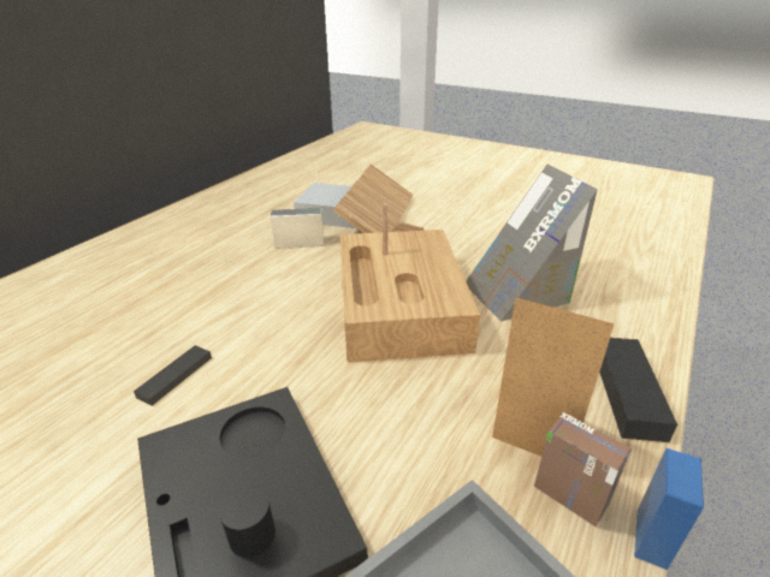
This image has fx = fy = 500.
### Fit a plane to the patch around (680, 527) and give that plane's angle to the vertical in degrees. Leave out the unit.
0

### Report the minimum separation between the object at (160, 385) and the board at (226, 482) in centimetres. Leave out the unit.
4.4

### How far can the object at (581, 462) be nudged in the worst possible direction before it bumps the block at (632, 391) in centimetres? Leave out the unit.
6.0

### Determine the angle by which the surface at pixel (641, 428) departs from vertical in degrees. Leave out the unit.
0

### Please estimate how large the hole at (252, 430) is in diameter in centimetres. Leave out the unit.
4.7

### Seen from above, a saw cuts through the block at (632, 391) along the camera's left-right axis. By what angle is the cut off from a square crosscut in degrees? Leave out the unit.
8

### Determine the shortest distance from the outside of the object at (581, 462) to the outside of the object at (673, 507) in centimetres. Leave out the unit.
1.7

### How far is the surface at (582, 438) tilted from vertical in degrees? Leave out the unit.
90

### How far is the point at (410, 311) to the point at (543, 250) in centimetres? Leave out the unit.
14.9

